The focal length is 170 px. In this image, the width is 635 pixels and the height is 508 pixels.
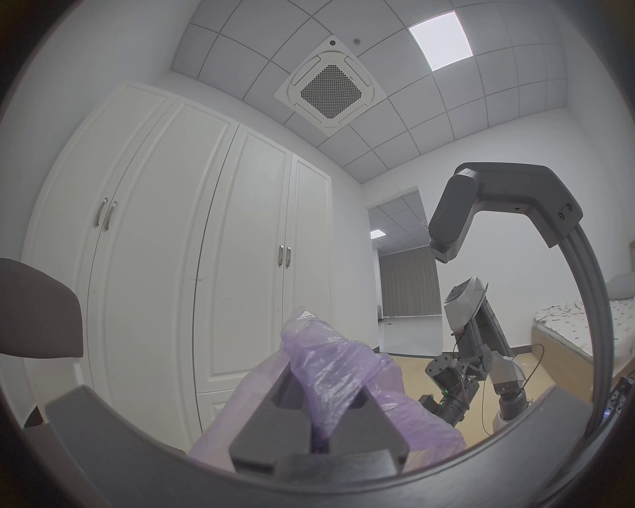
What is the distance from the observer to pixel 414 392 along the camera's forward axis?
1.063 metres

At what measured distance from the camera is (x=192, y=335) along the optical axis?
50.4 centimetres

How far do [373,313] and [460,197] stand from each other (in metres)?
2.612

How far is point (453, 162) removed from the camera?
1.846 meters

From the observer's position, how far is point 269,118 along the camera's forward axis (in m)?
1.773

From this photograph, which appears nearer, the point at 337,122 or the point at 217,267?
the point at 217,267

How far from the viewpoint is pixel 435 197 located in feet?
6.712

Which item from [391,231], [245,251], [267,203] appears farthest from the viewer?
[391,231]

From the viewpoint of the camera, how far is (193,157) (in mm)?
610

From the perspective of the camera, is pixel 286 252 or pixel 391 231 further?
pixel 391 231

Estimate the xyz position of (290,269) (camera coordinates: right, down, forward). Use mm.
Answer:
(-142, 78, 886)

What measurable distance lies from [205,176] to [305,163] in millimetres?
715

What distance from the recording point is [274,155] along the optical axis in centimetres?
96.0

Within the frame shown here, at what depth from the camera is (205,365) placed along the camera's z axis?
503 millimetres

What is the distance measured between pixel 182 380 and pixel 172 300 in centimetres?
30.1

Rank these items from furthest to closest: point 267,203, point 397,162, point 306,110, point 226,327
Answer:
point 397,162
point 306,110
point 267,203
point 226,327

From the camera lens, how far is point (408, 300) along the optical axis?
6041mm

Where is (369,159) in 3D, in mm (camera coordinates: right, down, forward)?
(839, -1539, 2496)

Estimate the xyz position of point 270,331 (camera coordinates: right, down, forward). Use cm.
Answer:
(-21.7, 35.3, 73.2)

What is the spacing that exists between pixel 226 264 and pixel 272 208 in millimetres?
387

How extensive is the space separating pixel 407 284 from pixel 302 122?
644.2cm

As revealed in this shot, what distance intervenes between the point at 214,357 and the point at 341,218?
2157 millimetres
